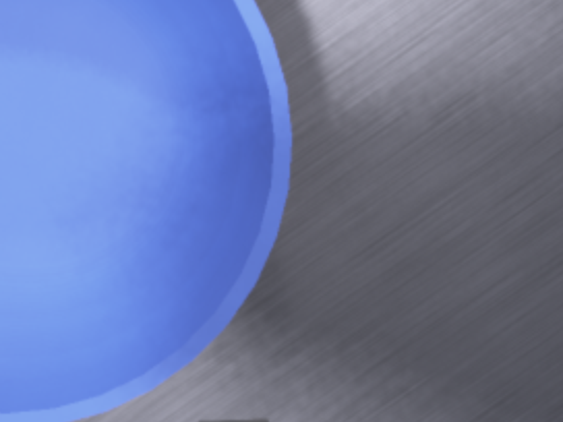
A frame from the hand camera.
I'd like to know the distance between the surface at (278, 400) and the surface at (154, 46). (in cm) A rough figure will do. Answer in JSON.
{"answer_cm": 7}
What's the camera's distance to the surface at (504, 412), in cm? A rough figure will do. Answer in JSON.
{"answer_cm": 26}
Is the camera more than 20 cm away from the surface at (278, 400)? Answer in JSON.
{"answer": true}
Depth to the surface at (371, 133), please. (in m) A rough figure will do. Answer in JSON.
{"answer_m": 0.26}
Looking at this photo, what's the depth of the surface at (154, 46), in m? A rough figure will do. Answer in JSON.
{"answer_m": 0.25}
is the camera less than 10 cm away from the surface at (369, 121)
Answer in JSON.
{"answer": false}
